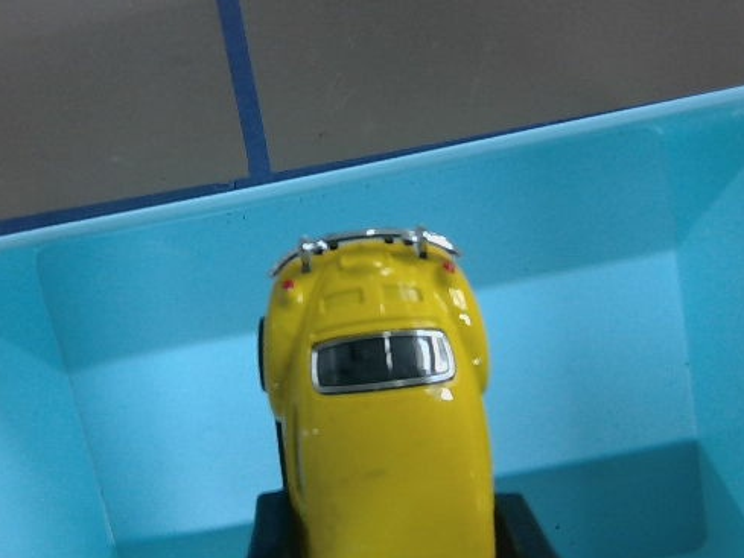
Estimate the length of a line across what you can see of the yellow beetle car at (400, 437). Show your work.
Real span ≈ 4.2 cm
Endpoints: (281, 444), (487, 433)
Apparent span = sqrt((487 - 281)^2 + (444 - 433)^2) = 206 px
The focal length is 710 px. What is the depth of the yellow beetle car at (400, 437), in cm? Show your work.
Depth = focal length * real span / apparent span = 710 * 4.2 / 206 = 14.5 cm
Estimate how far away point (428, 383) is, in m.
0.139
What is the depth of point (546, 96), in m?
0.325
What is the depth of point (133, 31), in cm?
32.2
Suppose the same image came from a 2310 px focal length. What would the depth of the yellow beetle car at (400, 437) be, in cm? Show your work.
Depth = focal length * real span / apparent span = 2310 * 4.2 / 206 = 47.1 cm
